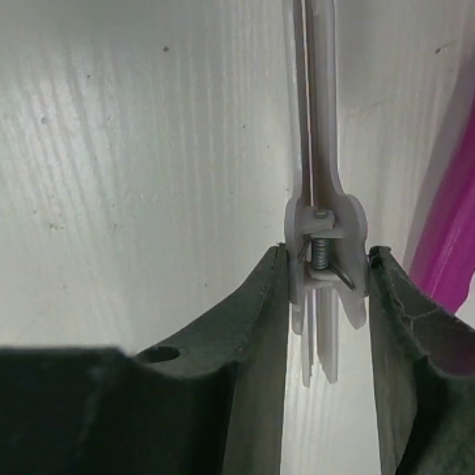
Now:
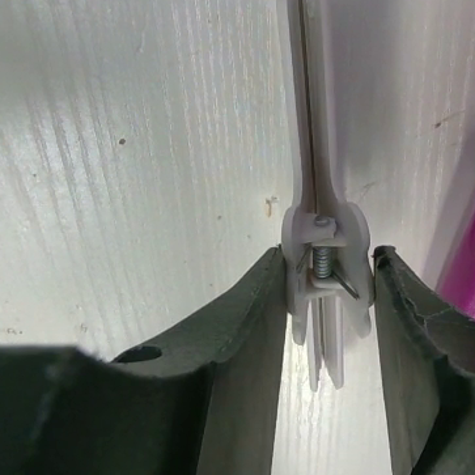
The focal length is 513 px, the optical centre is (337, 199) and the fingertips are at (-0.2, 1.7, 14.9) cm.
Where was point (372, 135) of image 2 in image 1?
[379, 57]
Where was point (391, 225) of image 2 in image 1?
[394, 144]
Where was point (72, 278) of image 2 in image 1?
[111, 178]
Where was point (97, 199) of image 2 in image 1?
[140, 100]
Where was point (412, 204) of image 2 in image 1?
[413, 124]
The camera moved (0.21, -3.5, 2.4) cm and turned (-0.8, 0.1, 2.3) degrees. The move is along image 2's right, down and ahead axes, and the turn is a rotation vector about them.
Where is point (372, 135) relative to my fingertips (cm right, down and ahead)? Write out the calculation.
Match in image 1: (379, 57)
Lens distortion: small
Corrected for the turn = (379, 57) rotated by (0.8, -0.1, -2.3) degrees = (372, 48)
Disparity in y = 48 − 135 = -87 px
Pixels from centre = 48 − 199 = -151 px
Depth = (focal length × move down − pixels from centre × move ahead) / disparity = (513 × (-3.5) − (-151) × 2.4) / (-87) = (-1795.5 − (-362.4)) / (-87) = -1433.1 / (-87) = 16.5 cm
Right of the camera = (x − centre x) × depth / focal length = (372 − 337) × 16.5 / 513 = 1.1 cm
Down from the camera = (y − centre y) × depth / focal length = (135 − 199) × 16.5 / 513 = -2.1 cm
Offset = (right, down, depth) − fingertips = (1.1, -2.1, 16.5) − (-0.2, 1.7, 14.9) = (1.3, -3.8, 1.6) cm
Would the fingertips close on that exact spot? no
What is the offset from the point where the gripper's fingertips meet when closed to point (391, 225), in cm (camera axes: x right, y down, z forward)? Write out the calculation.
Match in image 1: (394, 144)
Lens distortion: small
Corrected for the turn = (394, 144) rotated by (0.8, -0.1, -2.3) degrees = (391, 135)
Disparity in y = 135 − 225 = -90 px
Pixels from centre = 135 − 199 = -64 px
Depth = (focal length × move down − pixels from centre × move ahead) / disparity = (513 × (-3.5) − (-64) × 2.4) / (-90) = (-1795.5 − (-153.6)) / (-90) = -1641.9 / (-90) = 18.2 cm
Right of the camera = (x − centre x) × depth / focal length = (391 − 337) × 18.2 / 513 = 1.9 cm
Down from the camera = (y − centre y) × depth / focal length = (225 − 199) × 18.2 / 513 = 0.9 cm
Offset = (right, down, depth) − fingertips = (1.9, 0.9, 18.2) − (-0.2, 1.7, 14.9) = (2.1, -0.8, 3.3) cm
Would the fingertips close on that exact spot? no
